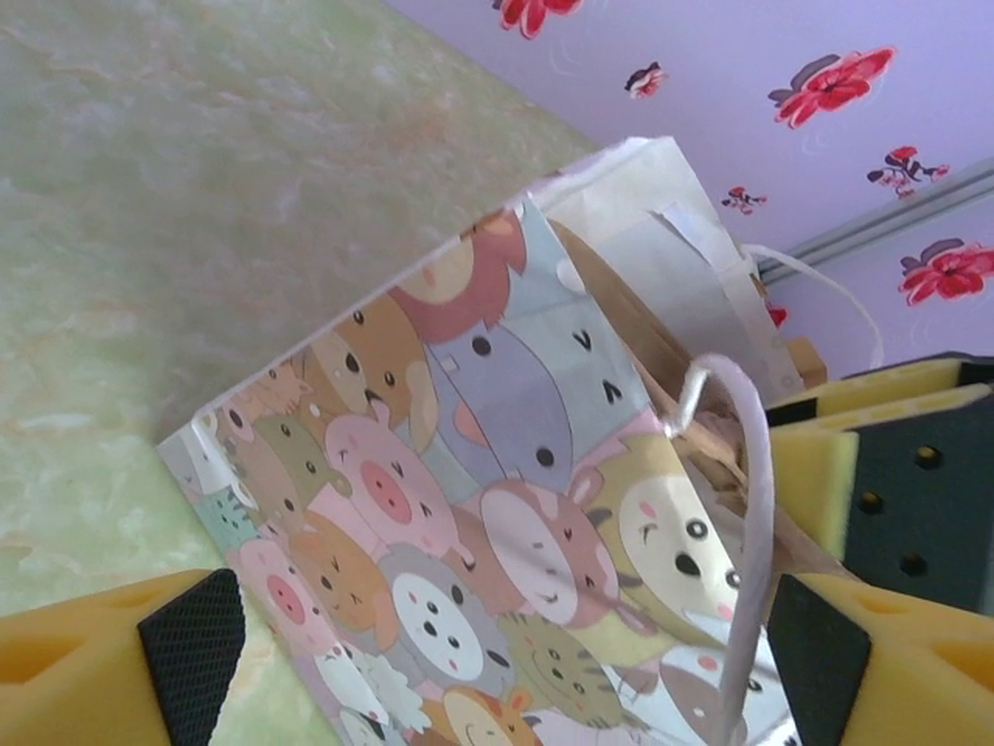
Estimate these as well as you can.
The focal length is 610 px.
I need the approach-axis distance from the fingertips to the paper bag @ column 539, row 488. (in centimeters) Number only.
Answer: 7.5
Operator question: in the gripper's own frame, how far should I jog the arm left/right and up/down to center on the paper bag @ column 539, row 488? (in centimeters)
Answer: right 1.0, down 4.8
